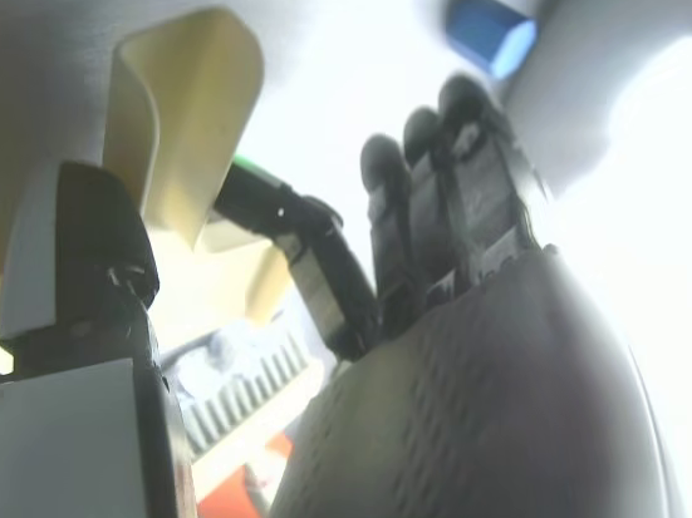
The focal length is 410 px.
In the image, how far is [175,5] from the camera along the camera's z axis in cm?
12.4

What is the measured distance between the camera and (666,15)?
227 millimetres

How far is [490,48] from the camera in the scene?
20.1 cm

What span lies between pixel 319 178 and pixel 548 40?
0.685 feet

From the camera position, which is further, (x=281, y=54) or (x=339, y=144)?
(x=339, y=144)

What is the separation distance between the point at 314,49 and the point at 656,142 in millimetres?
272

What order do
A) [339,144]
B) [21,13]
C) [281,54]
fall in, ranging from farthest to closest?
[339,144] → [281,54] → [21,13]

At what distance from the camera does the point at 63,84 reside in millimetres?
119

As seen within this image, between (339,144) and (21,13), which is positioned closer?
(21,13)

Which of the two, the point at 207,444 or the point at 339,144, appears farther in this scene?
the point at 207,444

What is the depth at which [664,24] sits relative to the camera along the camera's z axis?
0.230m

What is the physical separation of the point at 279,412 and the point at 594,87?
1.108 ft

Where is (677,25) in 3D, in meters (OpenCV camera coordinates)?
(0.198, -0.141, 0.225)

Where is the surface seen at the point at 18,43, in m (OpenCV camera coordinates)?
(-0.077, -0.051, 0.105)

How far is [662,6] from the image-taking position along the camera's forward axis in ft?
0.742

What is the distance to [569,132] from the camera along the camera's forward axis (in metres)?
0.311

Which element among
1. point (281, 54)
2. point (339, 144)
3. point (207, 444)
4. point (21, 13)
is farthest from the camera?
point (207, 444)

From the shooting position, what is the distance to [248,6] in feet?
0.455

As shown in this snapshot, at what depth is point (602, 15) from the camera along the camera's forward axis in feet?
0.838

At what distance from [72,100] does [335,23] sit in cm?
9.8

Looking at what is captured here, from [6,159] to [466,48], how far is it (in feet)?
0.646

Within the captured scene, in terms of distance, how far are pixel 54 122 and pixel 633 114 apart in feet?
1.090

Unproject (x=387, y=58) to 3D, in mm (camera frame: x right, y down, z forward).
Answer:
(21, -99, 205)
